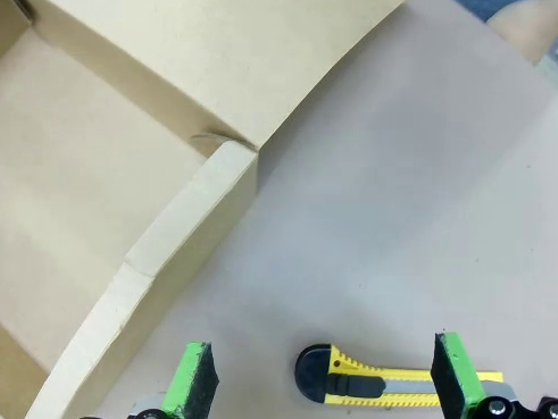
Has pixel (233, 221) got more than 200 mm of space between it and the camera?
Yes.
Pixel (541, 271) — depth?
Around 261 mm.
The yellow-and-black utility knife near (396, 378) is less than 97 mm from camera, true?
No.
Give me the depth of pixel (386, 212).
Around 262 mm.
If you stretched a string from pixel (386, 212) straight to the yellow-and-black utility knife near (396, 378), how long would it be?
Around 108 mm.
